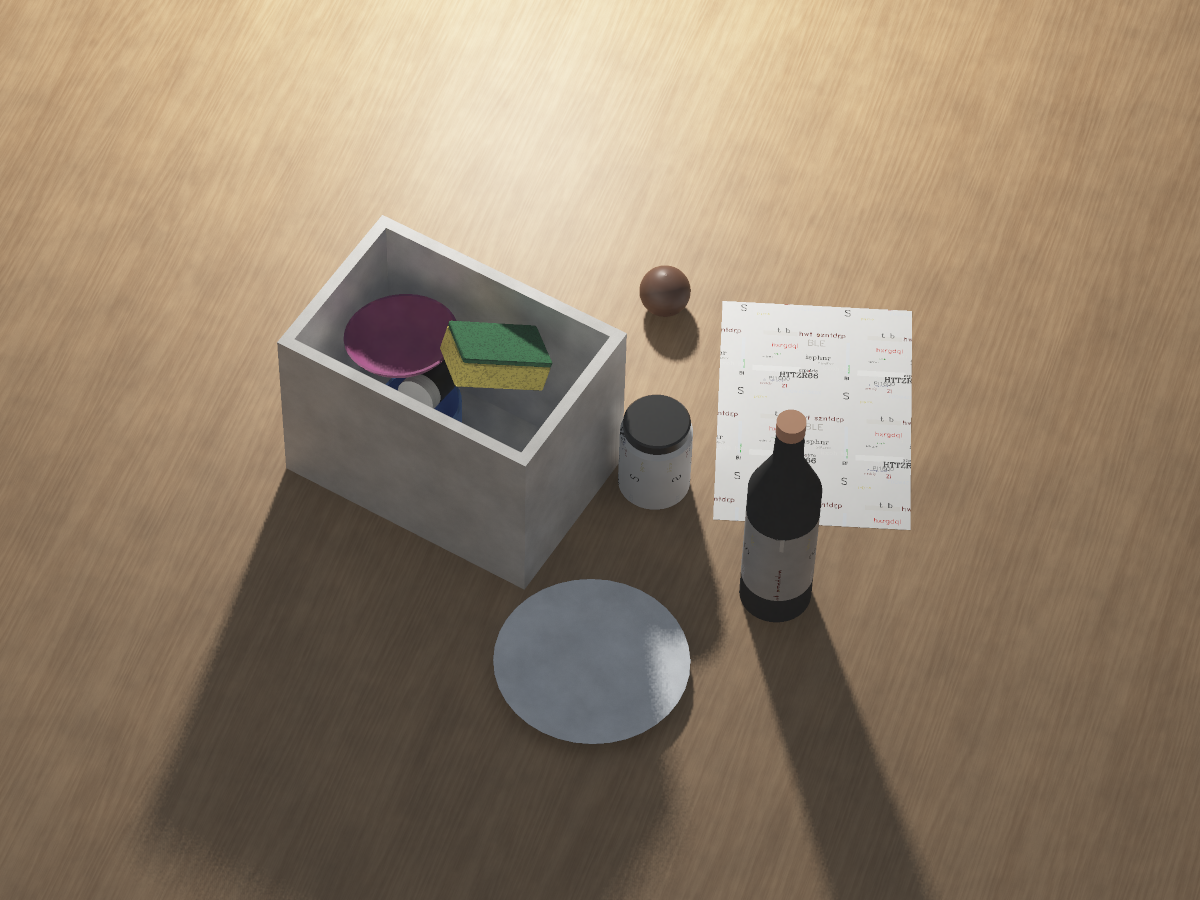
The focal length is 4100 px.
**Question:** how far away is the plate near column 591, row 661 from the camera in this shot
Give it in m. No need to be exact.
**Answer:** approximately 4.3 metres

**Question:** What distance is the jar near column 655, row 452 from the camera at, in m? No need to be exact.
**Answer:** approximately 4.3 metres

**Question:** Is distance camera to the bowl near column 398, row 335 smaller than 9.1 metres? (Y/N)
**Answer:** Y

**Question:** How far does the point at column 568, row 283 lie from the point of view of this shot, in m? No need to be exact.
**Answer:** approximately 4.6 metres

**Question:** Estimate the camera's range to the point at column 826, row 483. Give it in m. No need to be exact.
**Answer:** approximately 4.4 metres

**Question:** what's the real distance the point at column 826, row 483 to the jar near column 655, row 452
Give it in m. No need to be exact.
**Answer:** approximately 0.2 metres

